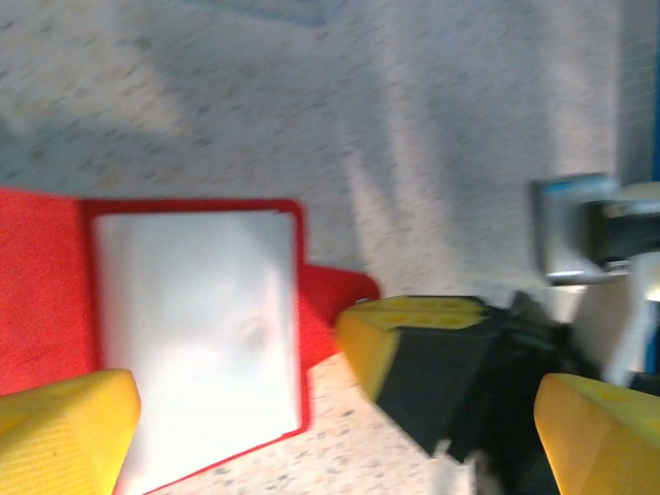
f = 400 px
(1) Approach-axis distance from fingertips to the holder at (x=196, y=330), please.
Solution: Around 2.2 inches forward.
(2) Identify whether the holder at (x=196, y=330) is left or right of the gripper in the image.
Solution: My answer: left.
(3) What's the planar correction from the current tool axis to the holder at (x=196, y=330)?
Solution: The gripper should go 2.1 inches left and 1.1 inches down.
